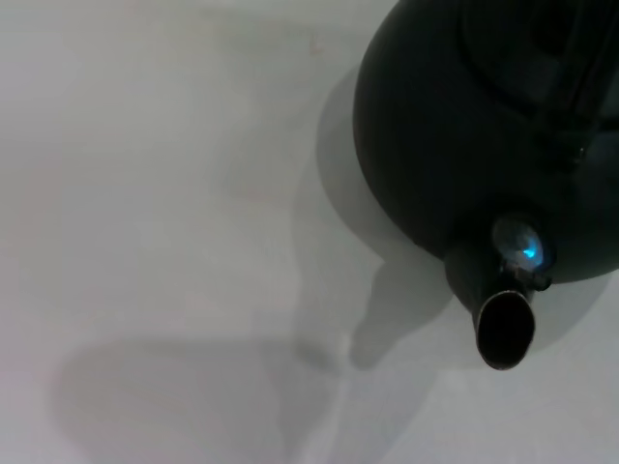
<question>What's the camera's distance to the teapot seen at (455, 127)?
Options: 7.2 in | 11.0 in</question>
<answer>7.2 in</answer>
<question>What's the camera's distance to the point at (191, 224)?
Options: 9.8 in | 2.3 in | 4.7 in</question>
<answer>9.8 in</answer>
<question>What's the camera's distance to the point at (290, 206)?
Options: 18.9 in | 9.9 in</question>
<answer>9.9 in</answer>
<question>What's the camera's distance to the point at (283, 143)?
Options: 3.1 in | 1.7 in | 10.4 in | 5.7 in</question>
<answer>10.4 in</answer>
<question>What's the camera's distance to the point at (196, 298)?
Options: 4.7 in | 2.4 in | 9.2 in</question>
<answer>9.2 in</answer>
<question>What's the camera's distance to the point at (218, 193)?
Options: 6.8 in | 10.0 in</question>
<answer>10.0 in</answer>
